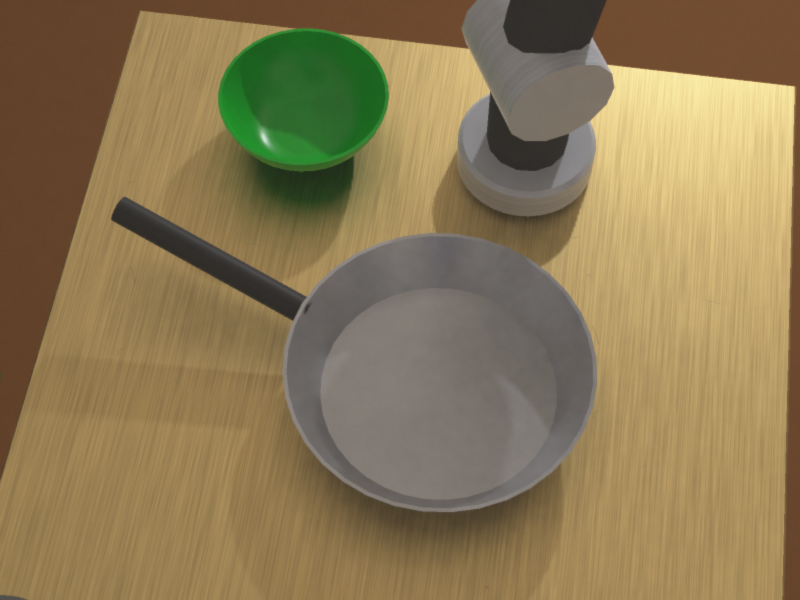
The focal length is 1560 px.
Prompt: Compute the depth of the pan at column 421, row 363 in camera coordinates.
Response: 1.24 m

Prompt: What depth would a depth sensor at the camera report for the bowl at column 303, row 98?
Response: 1.37 m

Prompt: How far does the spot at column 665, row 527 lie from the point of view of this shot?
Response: 1.17 m

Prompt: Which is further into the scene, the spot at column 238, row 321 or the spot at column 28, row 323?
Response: The spot at column 28, row 323

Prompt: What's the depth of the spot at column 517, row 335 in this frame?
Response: 1.25 m

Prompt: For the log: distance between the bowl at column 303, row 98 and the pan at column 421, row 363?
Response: 0.28 m

